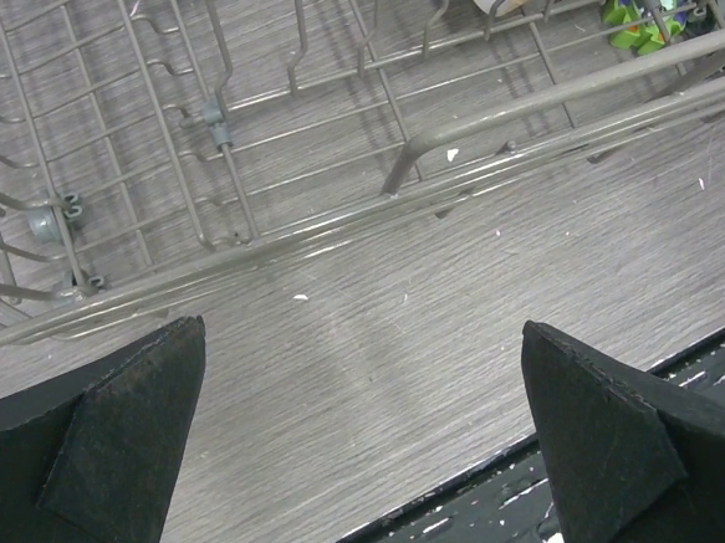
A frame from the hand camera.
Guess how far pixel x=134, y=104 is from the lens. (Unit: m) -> Roughly 0.359 metres.
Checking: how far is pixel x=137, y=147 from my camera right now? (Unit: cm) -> Roughly 35.5 centimetres.
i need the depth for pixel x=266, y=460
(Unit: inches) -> Roughly 13.1 inches.
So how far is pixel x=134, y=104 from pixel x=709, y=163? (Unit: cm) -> Roughly 40.8 centimetres.
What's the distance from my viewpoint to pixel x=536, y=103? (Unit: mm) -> Roughly 165 millimetres.
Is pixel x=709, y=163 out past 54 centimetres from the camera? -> Nope.
